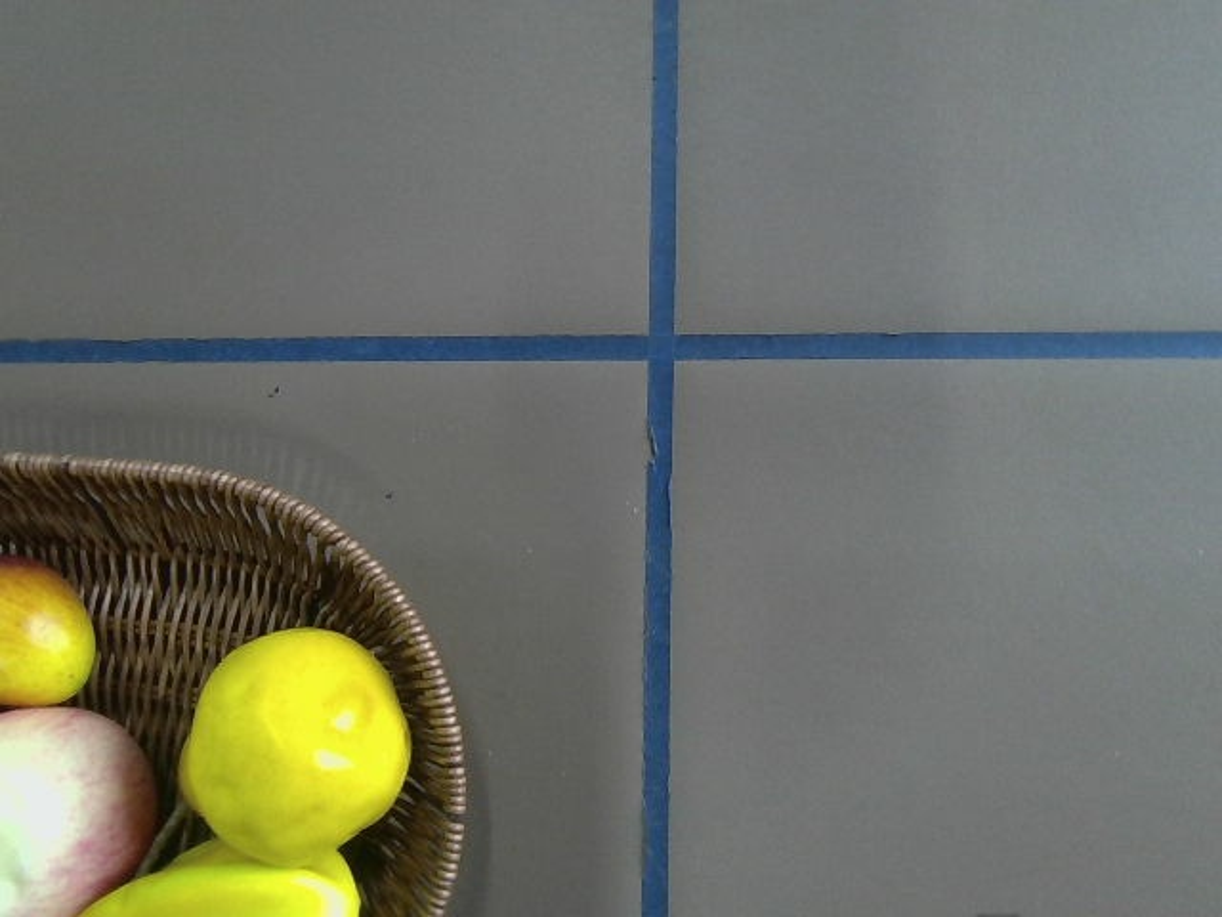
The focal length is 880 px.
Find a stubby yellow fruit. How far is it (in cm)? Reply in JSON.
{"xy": [294, 759], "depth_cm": 27.8}
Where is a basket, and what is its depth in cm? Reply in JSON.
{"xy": [188, 562], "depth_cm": 35.0}
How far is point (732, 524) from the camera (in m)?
0.35
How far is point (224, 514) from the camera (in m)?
0.33
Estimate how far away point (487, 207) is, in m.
0.36
